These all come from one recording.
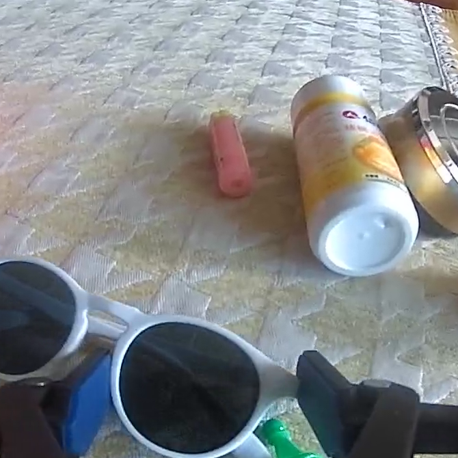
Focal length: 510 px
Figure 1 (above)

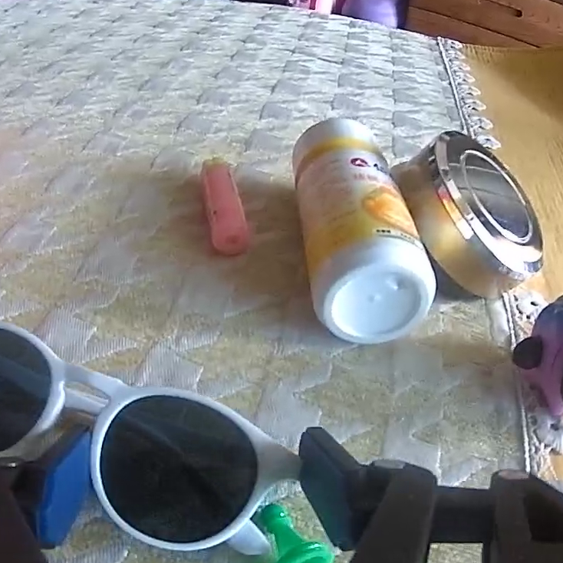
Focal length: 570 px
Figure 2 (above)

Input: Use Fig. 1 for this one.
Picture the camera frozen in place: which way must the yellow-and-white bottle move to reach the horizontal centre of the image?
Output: Left
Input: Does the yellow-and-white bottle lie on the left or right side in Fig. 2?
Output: Right
